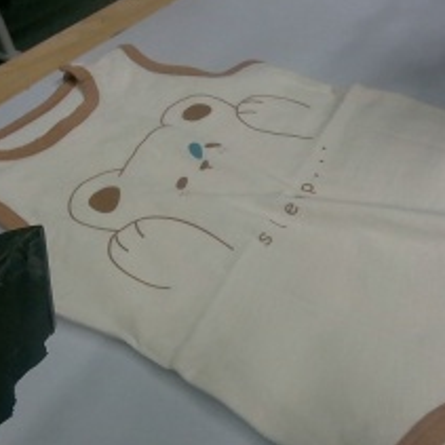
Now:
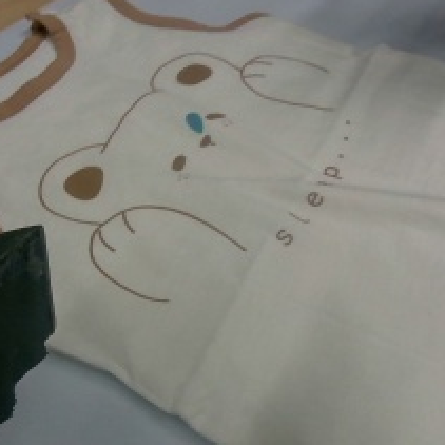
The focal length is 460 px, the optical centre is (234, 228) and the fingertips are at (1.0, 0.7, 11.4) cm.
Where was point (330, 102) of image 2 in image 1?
[309, 132]
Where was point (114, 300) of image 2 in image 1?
[127, 287]
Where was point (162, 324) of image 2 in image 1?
[164, 305]
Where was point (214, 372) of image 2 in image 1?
[203, 339]
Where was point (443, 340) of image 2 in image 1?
[392, 317]
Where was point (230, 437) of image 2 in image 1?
[214, 385]
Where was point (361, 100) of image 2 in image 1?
[336, 129]
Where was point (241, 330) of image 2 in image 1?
[226, 308]
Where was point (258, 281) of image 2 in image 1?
[242, 272]
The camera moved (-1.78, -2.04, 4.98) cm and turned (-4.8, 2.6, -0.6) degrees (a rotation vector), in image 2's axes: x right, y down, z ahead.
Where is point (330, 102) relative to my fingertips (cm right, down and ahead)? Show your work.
Match in image 1: (309, 132)
Lens distortion: small
With the camera's turn undone = (309, 132) rotated by (4.8, -2.6, 0.6) degrees = (290, 92)
Parallax in x = 290 − 330 = -40 px
Pixels from centre = 290 − 234 = 56 px
Depth = (focal length × move right − pixels from centre × move ahead) ÷ parallax = (460 × (-1.78) − 56 × 4.98) ÷ (-40) = (-818.8 − 278.88) ÷ (-40) = -1097.68 ÷ (-40) = 27.4 cm
Right of the camera = (x − centre x) × depth ÷ focal length = (330 − 234) × 27.4 ÷ 460 = 5.7 cm
Down from the camera = (y − centre y) × depth ÷ focal length = (102 − 228) × 27.4 ÷ 460 = -7.5 cm
Offset = (right, down, depth) − fingertips = (5.7, -7.5, 27.4) − (1.0, 0.7, 11.4) = (4.7, -8.2, 16.0) cm
Between the fingers? no
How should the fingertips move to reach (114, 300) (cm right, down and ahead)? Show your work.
Match in image 1: (127, 287)
Lens distortion: small
With the camera's turn undone = (127, 287) rotated by (4.8, -2.6, 0.6) degrees = (105, 247)
Parallax in y = 247 − 300 = -53 px
Pixels from centre = 247 − 228 = 19 px
Depth = (focal length × move down − pixels from centre × move ahead) ÷ parallax = (460 × (-2.04) − 19 × 4.98) ÷ (-53) = (-938.4 − 94.62) ÷ (-53) = -1033.02 ÷ (-53) = 19.5 cm
Right of the camera = (x − centre x) × depth ÷ focal length = (114 − 234) × 19.5 ÷ 460 = -5.1 cm
Down from the camera = (y − centre y) × depth ÷ focal length = (300 − 228) × 19.5 ÷ 460 = 3.1 cm
Offset = (right, down, depth) − fingertips = (-5.1, 3.1, 19.5) − (1.0, 0.7, 11.4) = (-6.1, 2.4, 8.1) cm
Between the fingers? no
